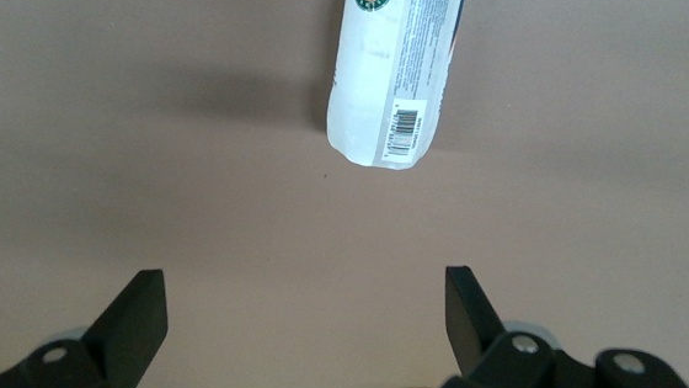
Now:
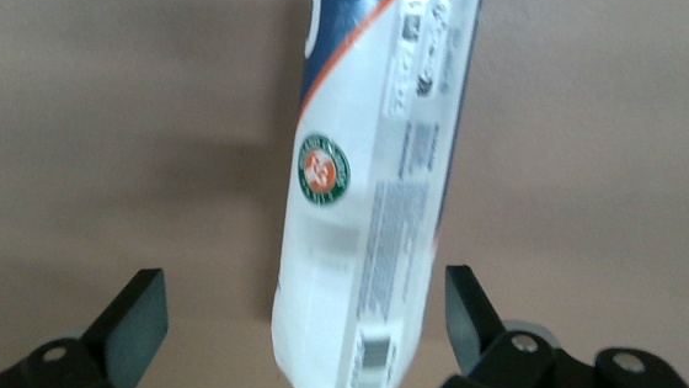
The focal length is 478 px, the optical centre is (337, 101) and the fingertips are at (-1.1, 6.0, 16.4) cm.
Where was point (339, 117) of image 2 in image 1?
out of view
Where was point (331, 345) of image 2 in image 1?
[375, 114]
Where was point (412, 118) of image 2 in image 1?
out of view
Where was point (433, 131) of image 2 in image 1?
out of view
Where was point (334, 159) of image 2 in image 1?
out of view
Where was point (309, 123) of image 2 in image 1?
out of view
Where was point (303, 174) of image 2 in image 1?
out of view
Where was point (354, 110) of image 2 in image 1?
out of view
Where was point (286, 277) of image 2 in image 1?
[340, 72]
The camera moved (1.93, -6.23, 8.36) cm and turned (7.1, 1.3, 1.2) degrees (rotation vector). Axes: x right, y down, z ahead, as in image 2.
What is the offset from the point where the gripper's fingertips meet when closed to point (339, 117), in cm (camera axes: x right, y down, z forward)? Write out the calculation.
Same point in image 1: out of view, so can't triangulate
Depth ≈ 18.9 cm
Right of the camera = (x - centre x) × depth / focal length = (339 - 337) × 18.9 / 478 = 0.1 cm
Down from the camera = (y - centre y) × depth / focal length = (117 - 101) × 18.9 / 478 = 0.6 cm
Offset = (right, down, depth) - fingertips = (0.1, 0.6, 18.9) - (-1.1, 6.0, 16.4) = (1.2, -5.4, 2.5) cm
Would closing now pinch that exact spot? no
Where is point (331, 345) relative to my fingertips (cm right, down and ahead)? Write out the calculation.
Same point in image 1: (375, 114)
Lens distortion: small
Corrected for the turn = (375, 114) rotated by (-7.1, -1.3, -1.2) degrees = (365, 173)
Parallax in y = 173 - 345 = -172 px
Pixels from centre = 173 - 101 = 72 px
Depth = (focal length × move down - pixels from centre × move ahead) / parallax = (478 × (-6.23) - 72 × 8.36) / (-172) = (-2977.94 - 601.92) / (-172) = -3579.86 / (-172) = 20.8 cm
Right of the camera = (x - centre x) × depth / focal length = (331 - 337) × 20.8 / 478 = -0.3 cm
Down from the camera = (y - centre y) × depth / focal length = (345 - 101) × 20.8 / 478 = 10.6 cm
Offset = (right, down, depth) - fingertips = (-0.3, 10.6, 20.8) - (-1.1, 6.0, 16.4) = (0.8, 4.6, 4.4) cm
Would closing now pinch that exact spot? no
